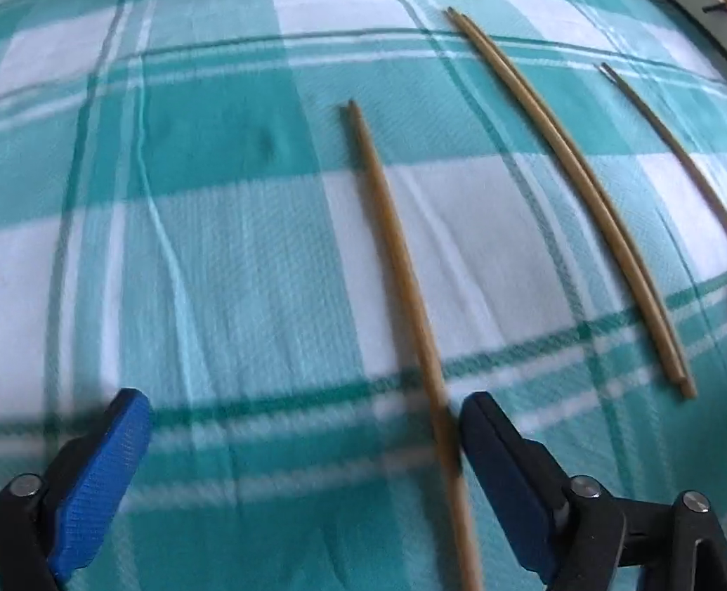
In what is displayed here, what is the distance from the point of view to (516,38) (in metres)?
0.224

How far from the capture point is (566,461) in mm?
120

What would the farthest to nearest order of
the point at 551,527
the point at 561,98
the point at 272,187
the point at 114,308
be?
the point at 561,98
the point at 272,187
the point at 114,308
the point at 551,527

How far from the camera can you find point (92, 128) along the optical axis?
151 millimetres

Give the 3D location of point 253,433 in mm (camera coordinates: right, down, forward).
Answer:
(-30, 38, 113)

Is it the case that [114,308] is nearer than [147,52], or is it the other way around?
[114,308]

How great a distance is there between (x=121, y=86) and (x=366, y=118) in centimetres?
11.7

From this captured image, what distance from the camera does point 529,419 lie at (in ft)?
0.410

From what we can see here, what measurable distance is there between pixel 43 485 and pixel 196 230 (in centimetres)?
9.6

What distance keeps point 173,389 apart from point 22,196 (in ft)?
0.354

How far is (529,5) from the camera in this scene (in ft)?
0.834

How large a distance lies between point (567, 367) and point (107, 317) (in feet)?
0.494

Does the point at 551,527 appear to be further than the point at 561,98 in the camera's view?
No

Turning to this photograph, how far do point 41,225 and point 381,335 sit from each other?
0.131 metres

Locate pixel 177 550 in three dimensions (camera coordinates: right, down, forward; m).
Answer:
(-0.047, 0.070, 0.095)

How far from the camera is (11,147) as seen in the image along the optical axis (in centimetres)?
14.1

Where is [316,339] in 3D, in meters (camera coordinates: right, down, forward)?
(-0.014, 0.013, 0.127)

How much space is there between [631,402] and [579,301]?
0.042 m

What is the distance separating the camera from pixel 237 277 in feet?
0.432

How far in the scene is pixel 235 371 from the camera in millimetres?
119

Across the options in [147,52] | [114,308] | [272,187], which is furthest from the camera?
[147,52]

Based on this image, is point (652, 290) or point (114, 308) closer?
point (114, 308)

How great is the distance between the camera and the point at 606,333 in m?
0.141
